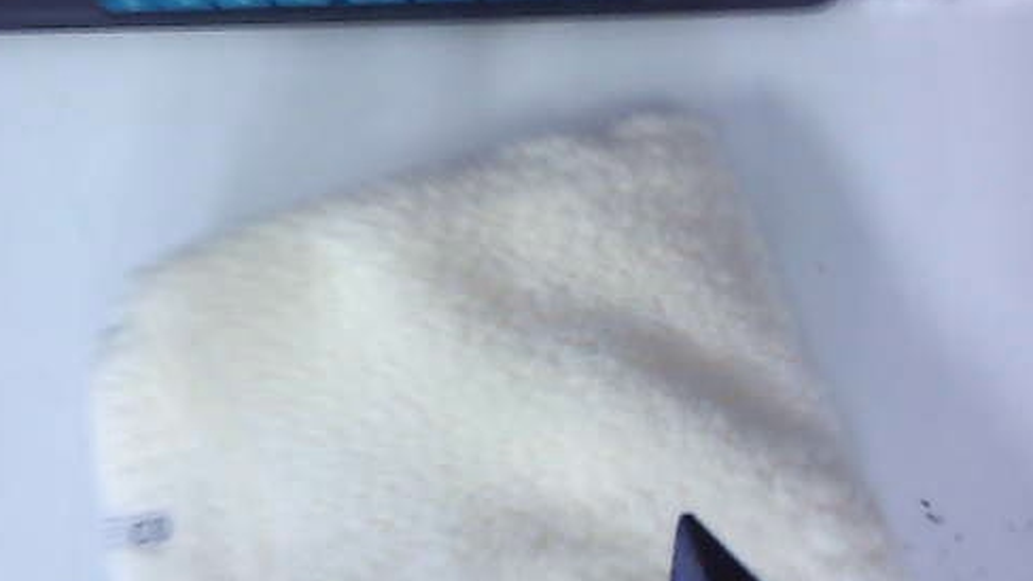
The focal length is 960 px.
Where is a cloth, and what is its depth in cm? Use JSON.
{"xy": [421, 414], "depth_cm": 21.3}
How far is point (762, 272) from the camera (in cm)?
22.6
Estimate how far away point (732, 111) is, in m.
0.251
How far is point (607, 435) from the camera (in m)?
0.201
